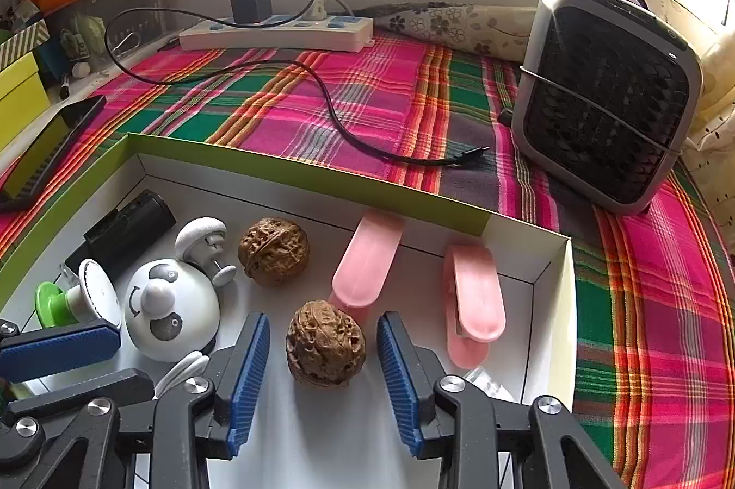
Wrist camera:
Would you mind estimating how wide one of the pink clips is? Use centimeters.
1.8 cm

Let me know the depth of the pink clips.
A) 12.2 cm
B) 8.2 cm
A) 12.2 cm

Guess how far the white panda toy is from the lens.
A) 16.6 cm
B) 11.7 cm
B) 11.7 cm

